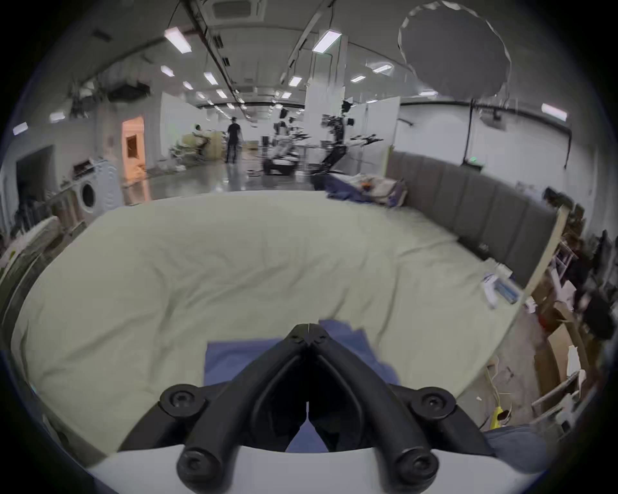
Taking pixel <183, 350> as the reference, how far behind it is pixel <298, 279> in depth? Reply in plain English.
Roughly 15.5 cm farther from the camera.

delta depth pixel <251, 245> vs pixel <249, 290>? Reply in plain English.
I'd say 16.4 cm.

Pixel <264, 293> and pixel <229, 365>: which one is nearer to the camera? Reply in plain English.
It looks like pixel <229, 365> is nearer.

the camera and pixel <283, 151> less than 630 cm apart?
Yep.

